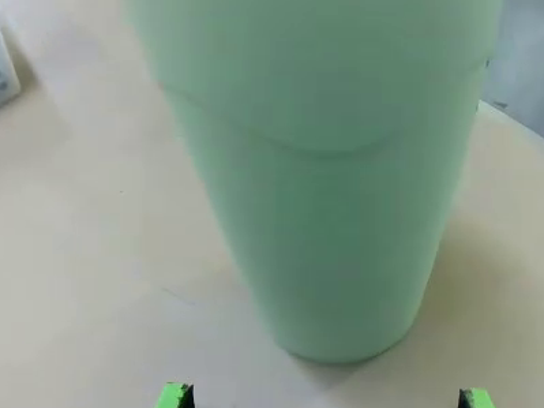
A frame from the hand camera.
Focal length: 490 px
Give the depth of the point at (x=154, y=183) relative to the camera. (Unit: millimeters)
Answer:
The point at (x=154, y=183) sits about 251mm away.
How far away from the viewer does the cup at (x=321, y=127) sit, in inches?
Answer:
3.3in.
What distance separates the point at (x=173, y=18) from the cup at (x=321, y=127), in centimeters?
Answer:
~3.1cm
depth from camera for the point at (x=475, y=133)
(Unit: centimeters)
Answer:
24.8cm.
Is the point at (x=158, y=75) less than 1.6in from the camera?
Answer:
no
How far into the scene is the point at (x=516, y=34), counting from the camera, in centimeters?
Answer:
The camera is 173.6cm from the point at (x=516, y=34).
